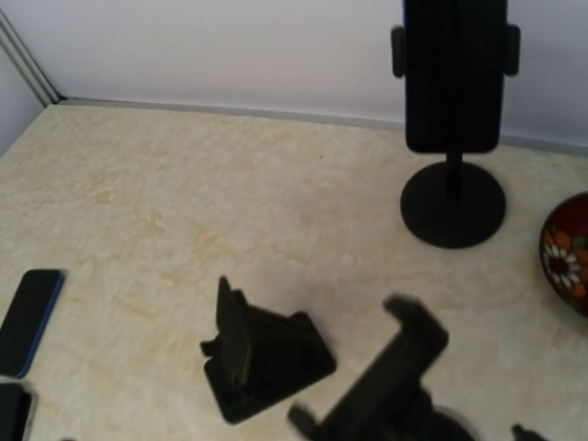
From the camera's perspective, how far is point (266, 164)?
0.60m

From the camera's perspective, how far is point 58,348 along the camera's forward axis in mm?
502

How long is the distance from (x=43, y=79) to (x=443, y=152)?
0.85m

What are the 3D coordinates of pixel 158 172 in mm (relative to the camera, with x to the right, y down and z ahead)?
(-187, -69, 653)

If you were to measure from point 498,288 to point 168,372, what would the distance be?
0.34 m

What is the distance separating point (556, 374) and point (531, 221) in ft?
0.54

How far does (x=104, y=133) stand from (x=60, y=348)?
39.2 cm

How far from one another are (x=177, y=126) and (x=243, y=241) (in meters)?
0.27

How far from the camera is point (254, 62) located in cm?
63.8

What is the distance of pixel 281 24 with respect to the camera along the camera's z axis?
1.854 ft

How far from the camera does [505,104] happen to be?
521 mm

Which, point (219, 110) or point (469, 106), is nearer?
point (469, 106)

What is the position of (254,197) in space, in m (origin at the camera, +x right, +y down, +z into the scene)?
(-0.044, -0.029, 0.575)

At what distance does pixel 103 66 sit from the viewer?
2.550 ft

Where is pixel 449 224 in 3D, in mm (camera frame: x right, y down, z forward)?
(164, 4, 466)

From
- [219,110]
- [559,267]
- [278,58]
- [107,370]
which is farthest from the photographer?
[219,110]

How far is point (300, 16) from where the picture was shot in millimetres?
545

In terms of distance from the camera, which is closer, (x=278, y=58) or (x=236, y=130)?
(x=278, y=58)

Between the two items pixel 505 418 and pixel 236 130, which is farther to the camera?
pixel 236 130

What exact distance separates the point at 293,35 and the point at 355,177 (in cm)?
19.9

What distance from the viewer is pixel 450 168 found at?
444mm

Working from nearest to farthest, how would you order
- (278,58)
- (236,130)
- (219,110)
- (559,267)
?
(559,267)
(278,58)
(236,130)
(219,110)

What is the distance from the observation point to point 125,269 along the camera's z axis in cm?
55.3
